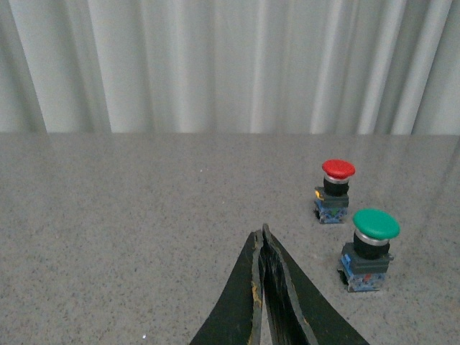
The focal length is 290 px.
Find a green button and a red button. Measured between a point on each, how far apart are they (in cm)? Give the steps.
Green button: at (372, 222), depth ~ 24.9 cm
Red button: at (339, 169), depth ~ 33.6 cm
Difference in the image plane ~ 4.9 cm
Depth difference = 33.6 - 24.9 = 8.7 cm
Total distance = sqrt(difference in the image plane**2 + depth difference**2) = sqrt(4.9**2 + 8.7**2) = 10.0 cm
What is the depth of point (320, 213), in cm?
35.8
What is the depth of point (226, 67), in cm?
61.2
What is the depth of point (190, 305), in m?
0.258
